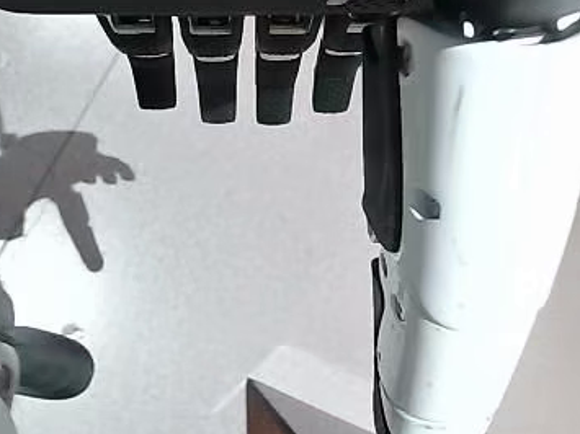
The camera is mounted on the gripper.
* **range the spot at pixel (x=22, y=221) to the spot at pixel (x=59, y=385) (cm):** 18.6
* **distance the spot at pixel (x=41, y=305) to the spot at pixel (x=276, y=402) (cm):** 29.4
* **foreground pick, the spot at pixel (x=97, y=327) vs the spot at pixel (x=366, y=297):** spot at pixel (x=97, y=327)
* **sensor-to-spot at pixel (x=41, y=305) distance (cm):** 59.3
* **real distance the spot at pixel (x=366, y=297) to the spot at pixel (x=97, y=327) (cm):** 37.7
